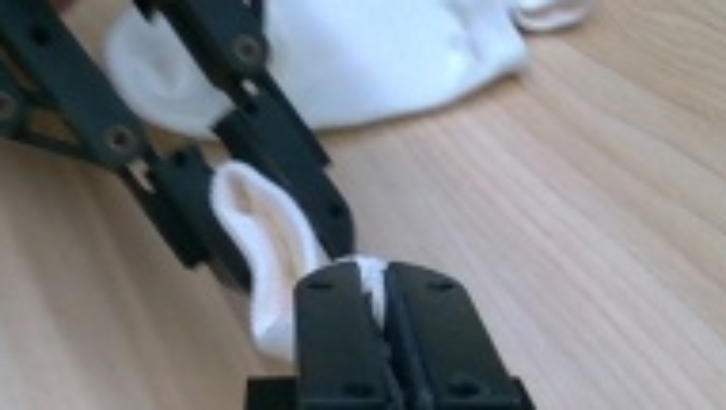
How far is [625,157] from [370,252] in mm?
79

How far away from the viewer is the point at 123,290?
8.14 inches

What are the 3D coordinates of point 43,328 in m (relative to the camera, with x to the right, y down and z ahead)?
(-0.080, 0.031, 0.199)

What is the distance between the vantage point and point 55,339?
0.647ft

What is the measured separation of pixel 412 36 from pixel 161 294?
0.12m

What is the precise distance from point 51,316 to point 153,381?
3.4 cm

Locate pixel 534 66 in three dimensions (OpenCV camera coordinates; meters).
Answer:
(0.052, -0.042, 0.263)

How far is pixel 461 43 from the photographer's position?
10.35 inches

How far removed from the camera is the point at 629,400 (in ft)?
0.63

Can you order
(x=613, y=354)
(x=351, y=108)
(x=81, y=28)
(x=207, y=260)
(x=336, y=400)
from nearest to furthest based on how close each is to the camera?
1. (x=336, y=400)
2. (x=207, y=260)
3. (x=613, y=354)
4. (x=351, y=108)
5. (x=81, y=28)

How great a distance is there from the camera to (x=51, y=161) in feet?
0.77

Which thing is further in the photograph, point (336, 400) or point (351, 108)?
point (351, 108)

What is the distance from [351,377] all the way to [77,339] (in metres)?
0.14

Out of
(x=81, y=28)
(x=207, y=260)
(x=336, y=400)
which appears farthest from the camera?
(x=81, y=28)

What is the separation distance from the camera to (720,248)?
0.720 feet

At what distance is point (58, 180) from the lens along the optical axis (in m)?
0.23

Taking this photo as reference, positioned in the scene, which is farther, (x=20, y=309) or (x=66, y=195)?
(x=66, y=195)

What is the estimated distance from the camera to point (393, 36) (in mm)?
268

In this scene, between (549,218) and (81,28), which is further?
(81,28)

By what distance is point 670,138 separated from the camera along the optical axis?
9.61 inches

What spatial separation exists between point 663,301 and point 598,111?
0.07 m

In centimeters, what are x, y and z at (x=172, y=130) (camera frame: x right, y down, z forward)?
(-5.6, -2.1, 24.1)
